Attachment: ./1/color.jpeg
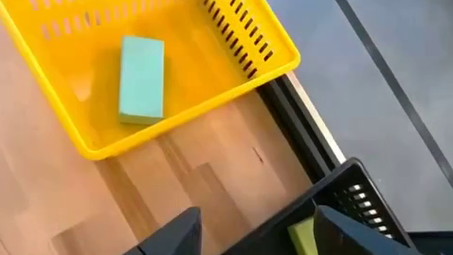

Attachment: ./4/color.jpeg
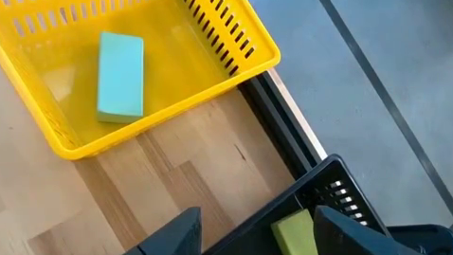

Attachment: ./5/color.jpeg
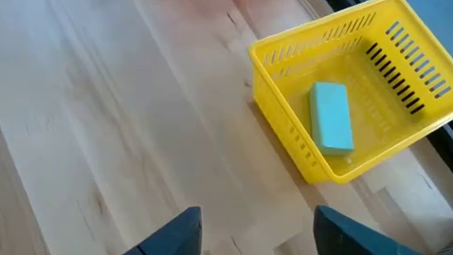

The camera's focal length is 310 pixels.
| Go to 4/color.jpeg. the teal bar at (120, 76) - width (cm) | 2.9 |
